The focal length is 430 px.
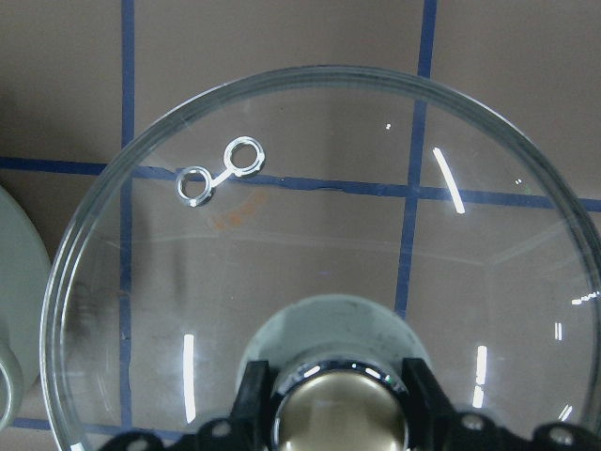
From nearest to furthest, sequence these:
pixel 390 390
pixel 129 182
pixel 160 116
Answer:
pixel 390 390
pixel 129 182
pixel 160 116

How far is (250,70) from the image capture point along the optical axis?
0.346 m

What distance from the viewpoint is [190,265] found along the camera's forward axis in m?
0.357

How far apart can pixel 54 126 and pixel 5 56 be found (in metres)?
0.067

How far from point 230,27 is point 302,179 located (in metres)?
0.132

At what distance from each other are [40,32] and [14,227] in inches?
6.20

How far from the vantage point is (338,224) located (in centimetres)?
36.5

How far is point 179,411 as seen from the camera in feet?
1.185

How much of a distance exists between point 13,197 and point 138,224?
0.121m

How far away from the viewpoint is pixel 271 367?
0.479 feet

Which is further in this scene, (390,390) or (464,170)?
(464,170)

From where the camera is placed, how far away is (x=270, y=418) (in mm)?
127

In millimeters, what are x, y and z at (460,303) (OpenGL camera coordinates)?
(131, -69, -369)

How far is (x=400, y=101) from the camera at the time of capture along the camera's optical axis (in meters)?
0.336

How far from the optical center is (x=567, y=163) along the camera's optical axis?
1.152ft

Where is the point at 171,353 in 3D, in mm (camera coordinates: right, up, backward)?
(-112, -109, -361)

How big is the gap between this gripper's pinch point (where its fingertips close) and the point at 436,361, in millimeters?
245

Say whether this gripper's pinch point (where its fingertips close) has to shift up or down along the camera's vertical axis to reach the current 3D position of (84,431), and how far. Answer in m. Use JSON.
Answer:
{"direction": "down", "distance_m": 0.031}

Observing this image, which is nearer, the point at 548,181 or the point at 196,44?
the point at 548,181

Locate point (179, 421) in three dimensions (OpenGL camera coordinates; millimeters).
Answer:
(-106, -166, -362)

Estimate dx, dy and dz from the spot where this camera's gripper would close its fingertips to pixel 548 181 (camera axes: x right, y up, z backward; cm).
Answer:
(9.0, 7.7, -2.0)

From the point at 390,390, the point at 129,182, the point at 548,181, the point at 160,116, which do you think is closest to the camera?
the point at 390,390

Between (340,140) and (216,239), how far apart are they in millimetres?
129

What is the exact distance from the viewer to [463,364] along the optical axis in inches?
14.22

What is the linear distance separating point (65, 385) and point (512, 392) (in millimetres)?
316

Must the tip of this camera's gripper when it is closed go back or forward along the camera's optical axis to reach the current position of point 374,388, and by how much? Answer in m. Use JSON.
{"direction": "back", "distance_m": 0.036}

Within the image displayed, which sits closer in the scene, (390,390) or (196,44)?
(390,390)
